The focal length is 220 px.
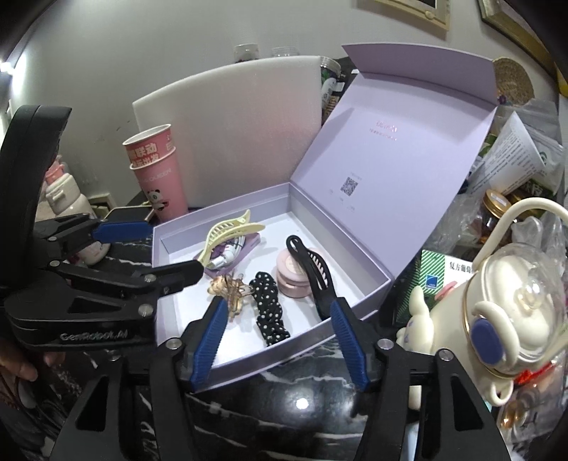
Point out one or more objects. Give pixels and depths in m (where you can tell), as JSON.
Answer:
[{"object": "cream teapot-shaped bottle", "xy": [508, 319]}, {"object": "green striped carton", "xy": [431, 273], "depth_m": 0.160}]

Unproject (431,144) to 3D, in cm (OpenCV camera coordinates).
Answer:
(15.2, -9.9, 16.6)

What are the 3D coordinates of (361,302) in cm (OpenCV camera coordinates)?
(7.1, 5.3, 17.7)

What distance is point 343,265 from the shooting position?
264mm

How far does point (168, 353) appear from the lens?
0.217 ft

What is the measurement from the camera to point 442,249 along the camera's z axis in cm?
16.8

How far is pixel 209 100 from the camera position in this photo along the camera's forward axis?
0.267 m

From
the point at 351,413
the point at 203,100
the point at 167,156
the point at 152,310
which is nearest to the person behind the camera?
the point at 152,310

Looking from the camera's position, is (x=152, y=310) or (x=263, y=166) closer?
(x=152, y=310)

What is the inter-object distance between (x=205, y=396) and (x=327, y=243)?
237 millimetres

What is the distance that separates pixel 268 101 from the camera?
0.263 meters

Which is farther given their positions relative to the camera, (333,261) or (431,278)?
(333,261)

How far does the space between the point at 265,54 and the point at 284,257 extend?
0.457 m

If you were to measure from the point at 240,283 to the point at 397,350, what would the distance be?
0.605 ft

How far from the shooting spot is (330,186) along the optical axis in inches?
10.52

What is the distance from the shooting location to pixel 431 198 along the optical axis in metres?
0.164

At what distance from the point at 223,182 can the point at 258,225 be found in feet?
0.435

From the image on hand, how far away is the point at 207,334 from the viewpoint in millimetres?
82
